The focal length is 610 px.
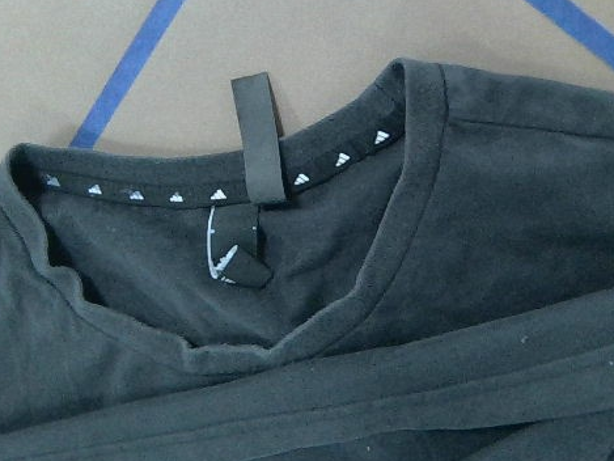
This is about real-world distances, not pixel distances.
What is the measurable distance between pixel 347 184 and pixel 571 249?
94 millimetres

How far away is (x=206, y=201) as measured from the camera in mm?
266

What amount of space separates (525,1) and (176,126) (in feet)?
0.504

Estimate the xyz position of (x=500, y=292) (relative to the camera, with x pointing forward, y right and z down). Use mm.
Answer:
(247, 79, 26)

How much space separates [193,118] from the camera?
26.6 cm

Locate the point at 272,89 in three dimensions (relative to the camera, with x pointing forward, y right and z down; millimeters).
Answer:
(258, -15, -60)

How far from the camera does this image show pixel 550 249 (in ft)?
0.788

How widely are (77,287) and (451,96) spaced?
18.9cm

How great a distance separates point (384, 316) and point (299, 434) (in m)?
0.066

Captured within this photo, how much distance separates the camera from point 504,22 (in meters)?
0.234

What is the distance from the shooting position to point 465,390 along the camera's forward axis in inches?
9.77

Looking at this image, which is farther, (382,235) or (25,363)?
(25,363)

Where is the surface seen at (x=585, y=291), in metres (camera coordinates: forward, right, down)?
(0.240, 0.112, 0.024)

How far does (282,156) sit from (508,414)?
0.141m

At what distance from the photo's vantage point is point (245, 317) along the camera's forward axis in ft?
0.901

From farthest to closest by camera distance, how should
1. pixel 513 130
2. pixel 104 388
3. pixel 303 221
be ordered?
pixel 104 388 → pixel 303 221 → pixel 513 130

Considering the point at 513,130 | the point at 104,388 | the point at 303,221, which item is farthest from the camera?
the point at 104,388

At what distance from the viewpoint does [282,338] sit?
271mm

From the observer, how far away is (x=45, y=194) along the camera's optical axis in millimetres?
279

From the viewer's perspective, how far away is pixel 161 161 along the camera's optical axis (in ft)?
0.875

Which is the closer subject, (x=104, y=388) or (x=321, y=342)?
(x=321, y=342)

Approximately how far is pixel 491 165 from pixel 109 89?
6.64 inches

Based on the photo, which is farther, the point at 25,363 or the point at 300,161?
the point at 25,363
